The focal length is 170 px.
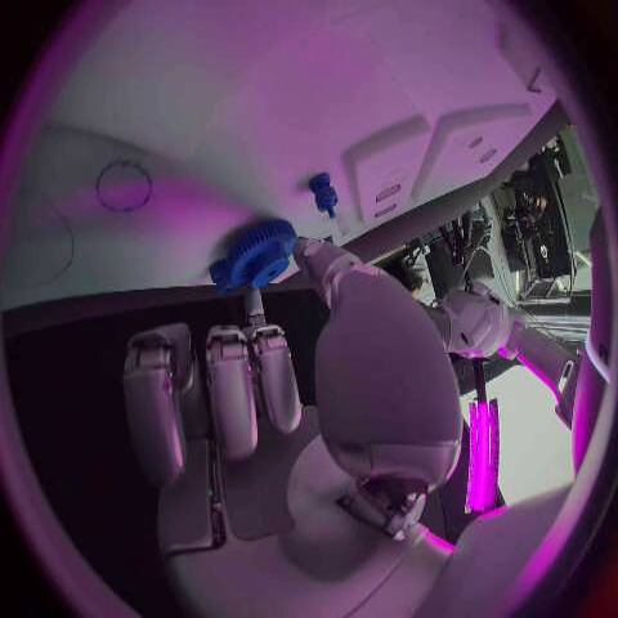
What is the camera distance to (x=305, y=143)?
2.62 inches

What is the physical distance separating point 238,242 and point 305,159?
0.213ft

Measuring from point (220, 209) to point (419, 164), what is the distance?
0.457ft

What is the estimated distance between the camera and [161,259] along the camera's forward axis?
90 mm

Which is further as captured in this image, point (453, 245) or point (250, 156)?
point (453, 245)

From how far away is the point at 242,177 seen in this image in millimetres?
71

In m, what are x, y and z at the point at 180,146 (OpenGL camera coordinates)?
(-0.042, 0.045, -0.041)

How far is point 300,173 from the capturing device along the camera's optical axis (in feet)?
0.28

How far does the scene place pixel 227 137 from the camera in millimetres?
48

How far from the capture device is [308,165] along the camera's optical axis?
0.266ft

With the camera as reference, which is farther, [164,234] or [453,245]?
[453,245]

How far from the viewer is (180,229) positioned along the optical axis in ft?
0.26

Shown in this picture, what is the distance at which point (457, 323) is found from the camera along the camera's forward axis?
7.99 inches

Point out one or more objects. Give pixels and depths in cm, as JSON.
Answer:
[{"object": "gear", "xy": [258, 252], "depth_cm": 11.9}, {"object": "short blue peg", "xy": [322, 193], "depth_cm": 9.4}]

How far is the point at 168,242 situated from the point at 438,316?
331mm

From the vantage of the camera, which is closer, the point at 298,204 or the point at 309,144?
the point at 309,144

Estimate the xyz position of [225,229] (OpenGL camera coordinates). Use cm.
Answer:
(-5.1, 4.1, -10.3)

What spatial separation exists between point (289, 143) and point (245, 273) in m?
0.08
